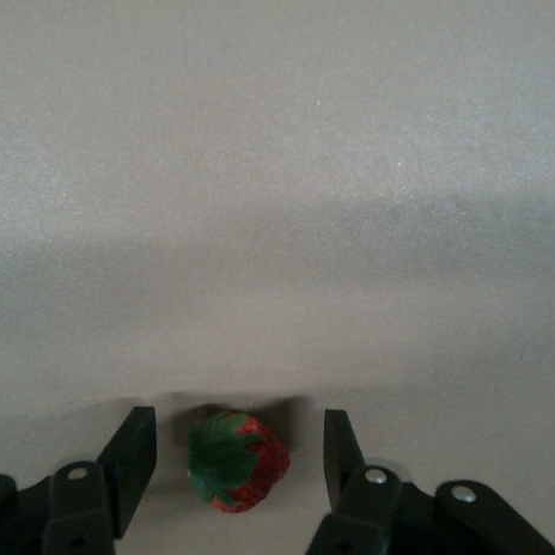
the red strawberry at (238,458) camera distance: 5.7 inches
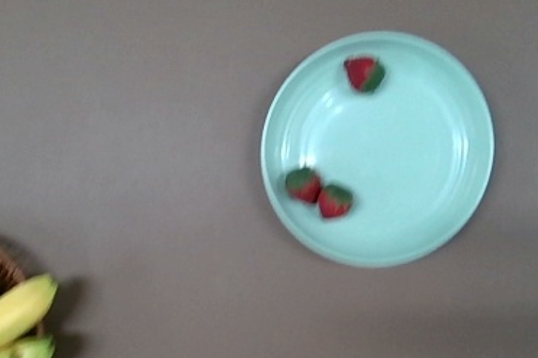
the strawberry at (366,73) camera distance: 18.7 inches
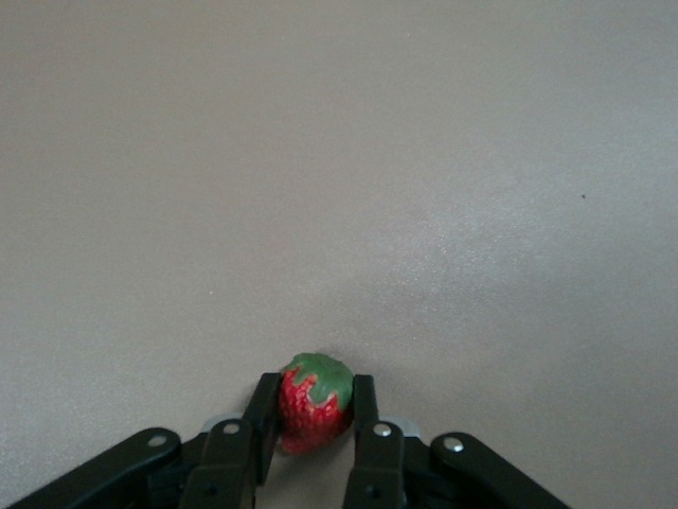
the strawberry at (316,387) camera distance: 5.5 inches
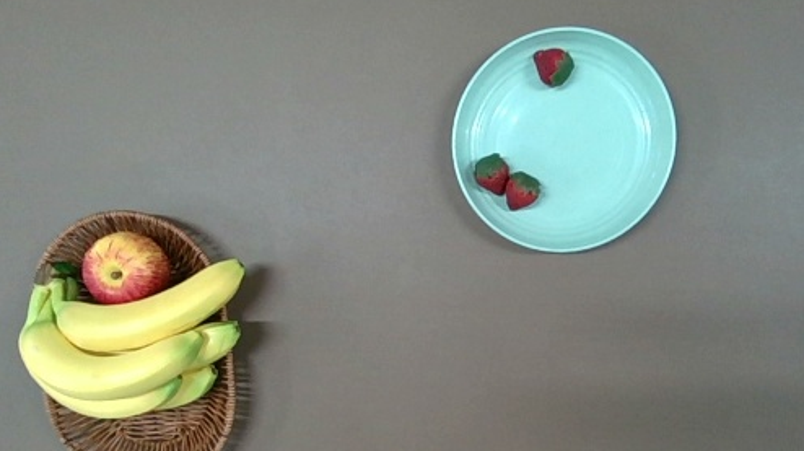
the strawberry at (554,64) camera distance: 21.8 inches
